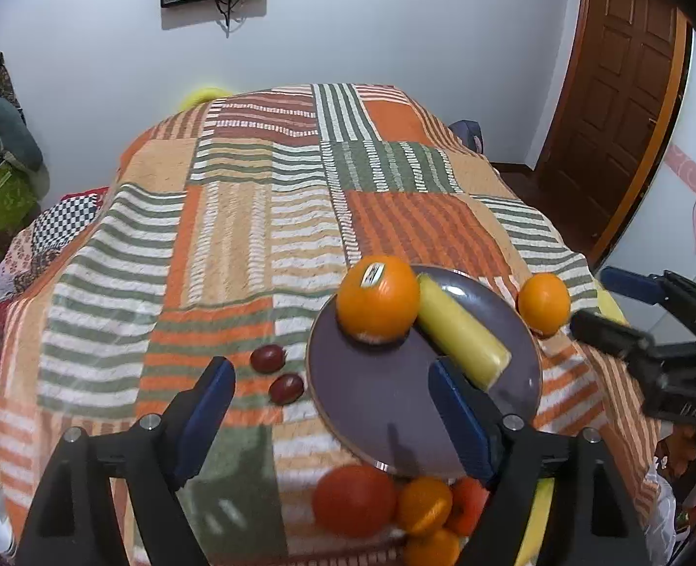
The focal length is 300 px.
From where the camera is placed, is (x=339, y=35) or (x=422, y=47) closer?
(x=339, y=35)

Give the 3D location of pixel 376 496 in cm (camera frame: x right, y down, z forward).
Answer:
(1.6, 11.1, 12.8)

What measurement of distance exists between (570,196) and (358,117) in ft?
6.059

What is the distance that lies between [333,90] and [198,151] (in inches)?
13.58

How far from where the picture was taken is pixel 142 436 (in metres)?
0.059

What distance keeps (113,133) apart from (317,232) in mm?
1243

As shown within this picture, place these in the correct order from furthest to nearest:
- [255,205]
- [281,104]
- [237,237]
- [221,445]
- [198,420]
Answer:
[281,104], [255,205], [237,237], [221,445], [198,420]

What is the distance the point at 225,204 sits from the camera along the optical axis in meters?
0.340

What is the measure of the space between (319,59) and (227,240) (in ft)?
3.715

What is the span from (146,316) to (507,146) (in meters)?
2.183

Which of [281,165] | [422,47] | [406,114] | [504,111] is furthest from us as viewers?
[504,111]

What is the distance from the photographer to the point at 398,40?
3.338 feet

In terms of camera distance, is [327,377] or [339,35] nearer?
[327,377]

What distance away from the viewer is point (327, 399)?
195 millimetres

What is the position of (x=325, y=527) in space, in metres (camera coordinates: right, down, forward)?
(-0.010, 0.132, 0.123)

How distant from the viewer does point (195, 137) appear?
38.8 cm

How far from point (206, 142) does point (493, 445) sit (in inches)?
19.03

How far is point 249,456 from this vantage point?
0.170 meters

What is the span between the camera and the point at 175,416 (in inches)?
2.77

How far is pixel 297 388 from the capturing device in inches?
7.84

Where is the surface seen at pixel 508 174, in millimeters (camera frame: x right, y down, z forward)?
(1183, -783, 1872)

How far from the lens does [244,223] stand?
32.1 centimetres

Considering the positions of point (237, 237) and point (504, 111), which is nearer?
point (237, 237)
